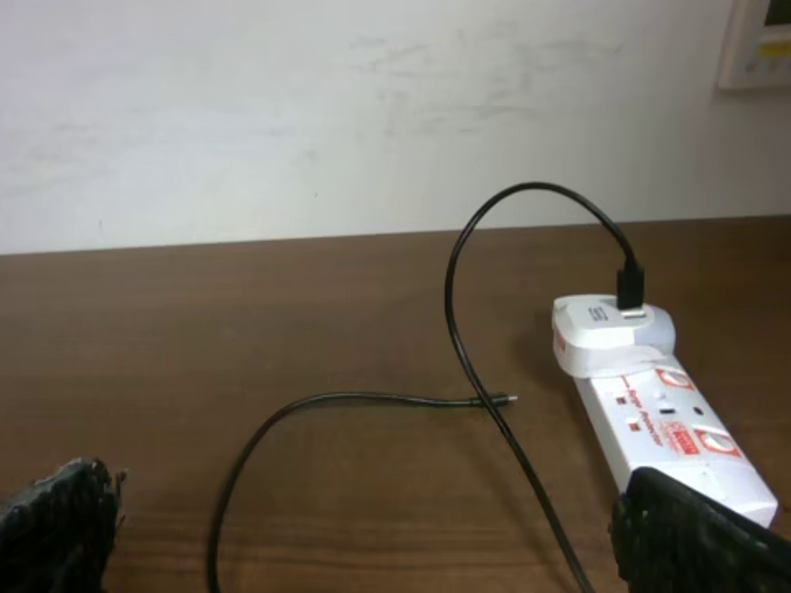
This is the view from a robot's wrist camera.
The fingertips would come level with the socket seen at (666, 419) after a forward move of 6.8 inches.
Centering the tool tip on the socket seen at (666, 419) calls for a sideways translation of 6.5 inches right.
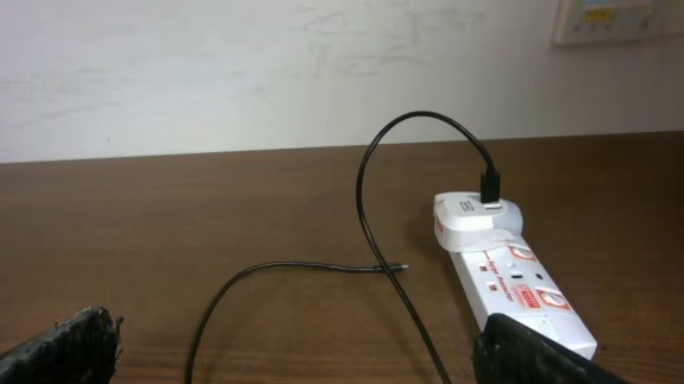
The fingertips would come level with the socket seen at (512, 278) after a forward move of 6.9 inches.
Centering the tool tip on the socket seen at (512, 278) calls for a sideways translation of 6.5 inches right.
